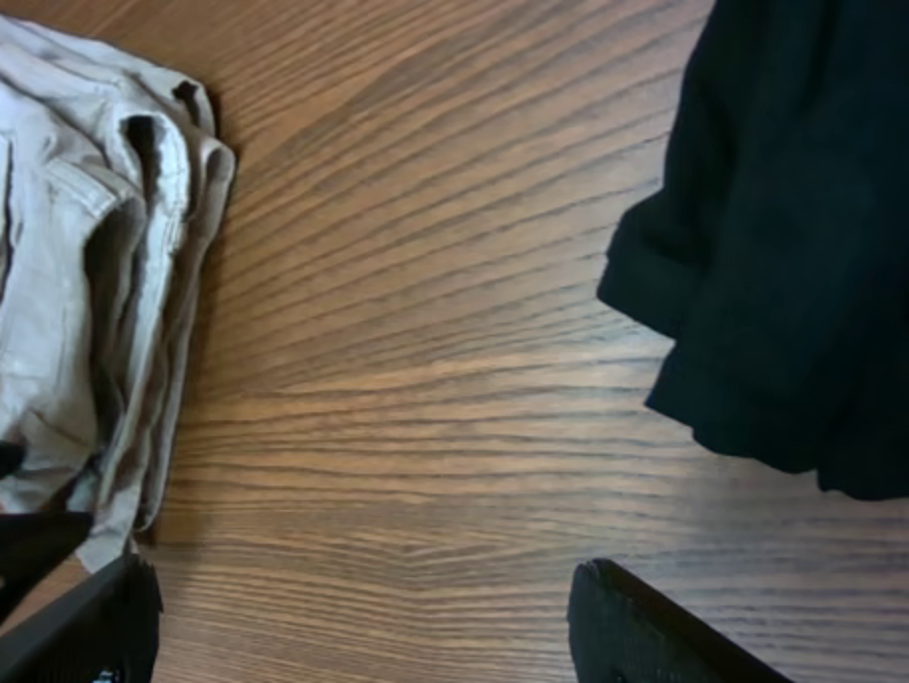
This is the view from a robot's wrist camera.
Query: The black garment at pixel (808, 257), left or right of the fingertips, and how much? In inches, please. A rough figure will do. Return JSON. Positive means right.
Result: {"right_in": 4}
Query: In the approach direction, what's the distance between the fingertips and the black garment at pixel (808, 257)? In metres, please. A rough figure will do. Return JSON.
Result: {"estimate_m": 0.09}
